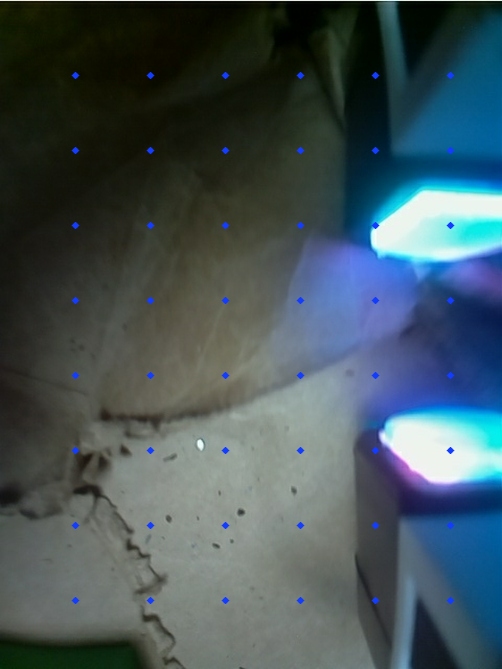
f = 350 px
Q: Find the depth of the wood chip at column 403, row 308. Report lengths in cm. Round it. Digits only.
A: 7
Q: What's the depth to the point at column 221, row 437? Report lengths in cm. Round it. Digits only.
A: 7
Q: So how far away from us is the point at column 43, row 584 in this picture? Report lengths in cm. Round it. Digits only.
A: 7
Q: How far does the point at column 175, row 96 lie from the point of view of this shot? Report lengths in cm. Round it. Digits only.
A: 8
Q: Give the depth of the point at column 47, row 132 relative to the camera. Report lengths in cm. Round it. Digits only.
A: 7
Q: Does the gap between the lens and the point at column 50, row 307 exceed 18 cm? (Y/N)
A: N
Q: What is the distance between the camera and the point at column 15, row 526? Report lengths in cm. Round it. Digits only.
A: 8
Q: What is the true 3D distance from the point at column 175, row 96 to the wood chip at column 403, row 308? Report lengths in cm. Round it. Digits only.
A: 7
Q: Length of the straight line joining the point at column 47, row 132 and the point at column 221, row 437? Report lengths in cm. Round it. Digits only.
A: 8
